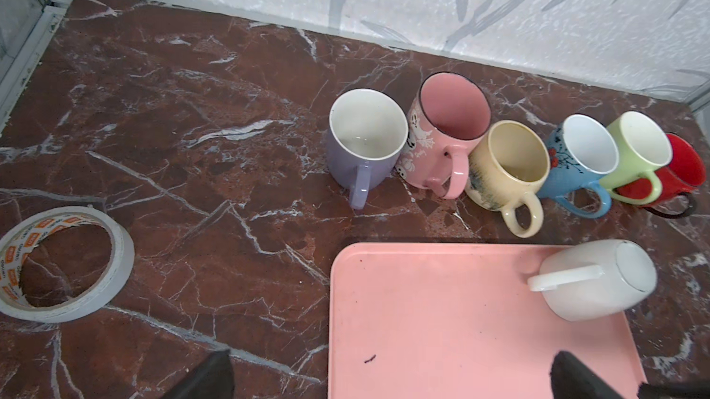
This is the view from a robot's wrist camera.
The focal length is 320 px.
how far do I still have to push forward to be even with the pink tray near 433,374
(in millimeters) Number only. 158
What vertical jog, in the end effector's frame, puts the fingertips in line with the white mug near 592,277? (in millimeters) 144 down
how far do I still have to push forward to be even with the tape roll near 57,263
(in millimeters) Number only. 176
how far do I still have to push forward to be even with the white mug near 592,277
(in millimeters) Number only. 203
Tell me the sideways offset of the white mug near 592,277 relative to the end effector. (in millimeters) 215 right
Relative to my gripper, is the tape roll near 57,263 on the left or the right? left
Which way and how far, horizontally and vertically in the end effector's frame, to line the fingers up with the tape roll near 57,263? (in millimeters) 307 left; 99 down
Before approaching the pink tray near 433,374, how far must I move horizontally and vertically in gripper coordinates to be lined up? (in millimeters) 43 right; 225 down
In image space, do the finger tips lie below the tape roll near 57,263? yes
